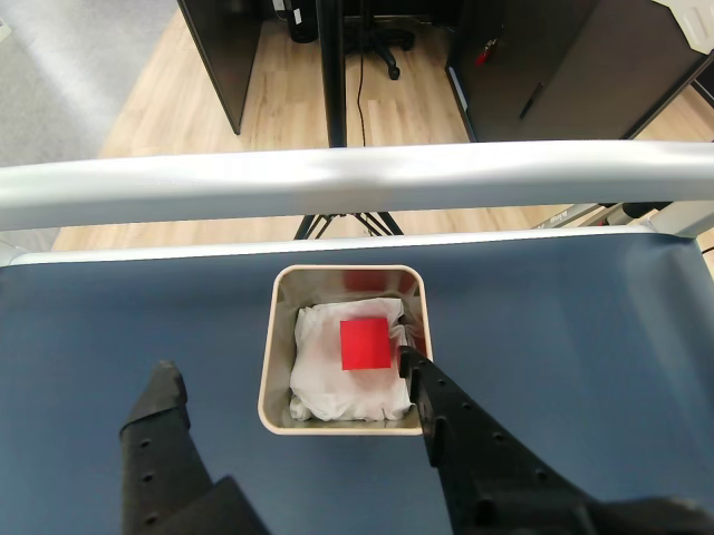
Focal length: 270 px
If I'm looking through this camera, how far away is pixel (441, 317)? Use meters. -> Roughly 0.237 m
